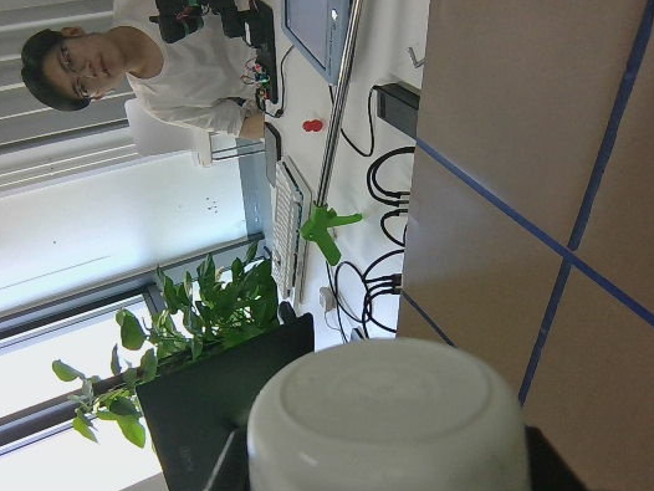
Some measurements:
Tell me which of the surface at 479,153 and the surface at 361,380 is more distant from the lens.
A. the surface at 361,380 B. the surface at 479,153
B.

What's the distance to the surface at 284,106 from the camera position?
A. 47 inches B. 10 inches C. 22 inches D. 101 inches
A.

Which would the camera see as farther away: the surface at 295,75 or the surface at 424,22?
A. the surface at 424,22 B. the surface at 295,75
B.

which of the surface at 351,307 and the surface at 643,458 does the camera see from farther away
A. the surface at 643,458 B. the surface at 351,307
B.

